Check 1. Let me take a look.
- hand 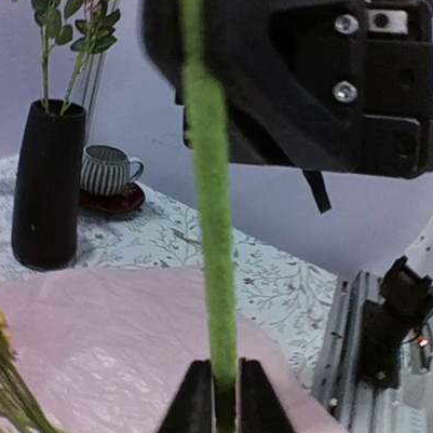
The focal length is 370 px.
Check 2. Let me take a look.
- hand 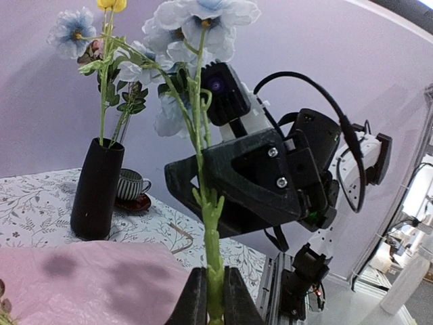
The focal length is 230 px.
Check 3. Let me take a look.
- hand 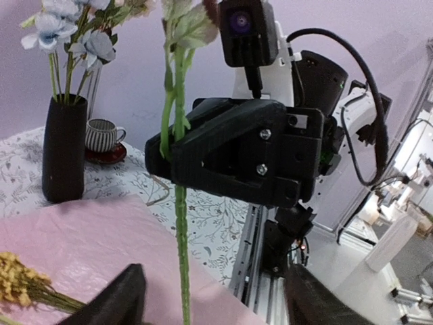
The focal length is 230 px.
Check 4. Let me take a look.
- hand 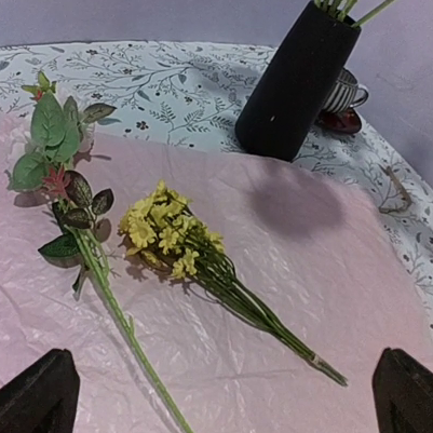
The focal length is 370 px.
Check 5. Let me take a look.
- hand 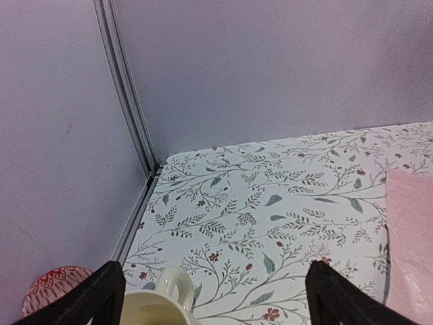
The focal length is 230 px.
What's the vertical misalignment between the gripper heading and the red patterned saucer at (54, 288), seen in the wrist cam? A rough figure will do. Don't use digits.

One hundred thirty millimetres down.

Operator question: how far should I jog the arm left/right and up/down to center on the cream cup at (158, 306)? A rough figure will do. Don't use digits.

Forty-eight millimetres to the left / ninety-nine millimetres down.

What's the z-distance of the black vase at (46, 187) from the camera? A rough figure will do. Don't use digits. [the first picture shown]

Four hundred five millimetres.

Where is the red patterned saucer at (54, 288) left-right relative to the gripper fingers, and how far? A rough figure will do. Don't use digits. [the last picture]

One hundred eighty-five millimetres to the left.

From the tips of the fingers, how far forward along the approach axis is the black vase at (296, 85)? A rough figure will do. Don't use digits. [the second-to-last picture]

Three hundred sixty-nine millimetres.

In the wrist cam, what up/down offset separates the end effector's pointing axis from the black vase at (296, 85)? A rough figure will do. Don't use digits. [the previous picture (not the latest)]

Fifteen millimetres up.

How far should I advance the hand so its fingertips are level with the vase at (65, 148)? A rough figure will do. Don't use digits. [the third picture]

Two hundred sixty-six millimetres.

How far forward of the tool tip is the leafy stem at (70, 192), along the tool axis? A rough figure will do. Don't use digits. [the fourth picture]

Two hundred one millimetres.

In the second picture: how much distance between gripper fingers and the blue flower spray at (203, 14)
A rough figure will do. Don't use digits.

One hundred fifty-four millimetres.

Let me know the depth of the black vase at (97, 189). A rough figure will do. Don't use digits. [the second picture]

Four hundred ten millimetres.

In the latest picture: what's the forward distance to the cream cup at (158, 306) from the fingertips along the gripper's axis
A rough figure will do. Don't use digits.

Thirty-four millimetres.

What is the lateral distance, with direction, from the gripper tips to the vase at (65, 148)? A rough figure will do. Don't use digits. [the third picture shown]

Two hundred sixty-nine millimetres to the left.

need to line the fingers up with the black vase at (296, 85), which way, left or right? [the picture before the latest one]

Right.

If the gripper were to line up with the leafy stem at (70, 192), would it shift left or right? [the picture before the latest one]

Left.

